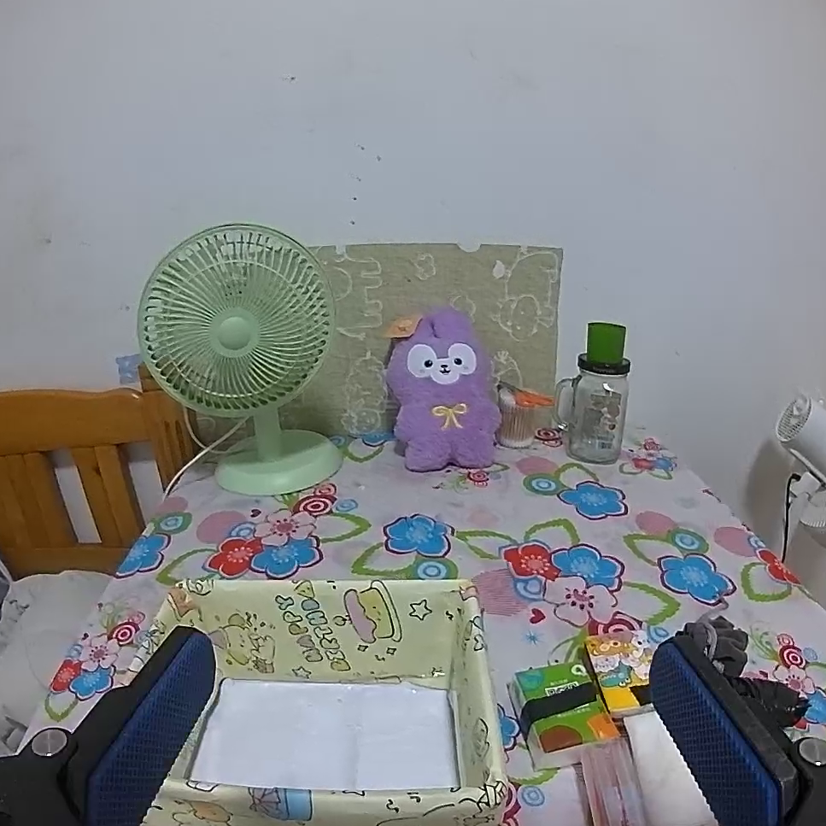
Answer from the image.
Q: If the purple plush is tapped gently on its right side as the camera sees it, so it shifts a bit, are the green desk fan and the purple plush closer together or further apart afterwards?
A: Closer together
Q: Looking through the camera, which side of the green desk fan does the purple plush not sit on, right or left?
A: Left
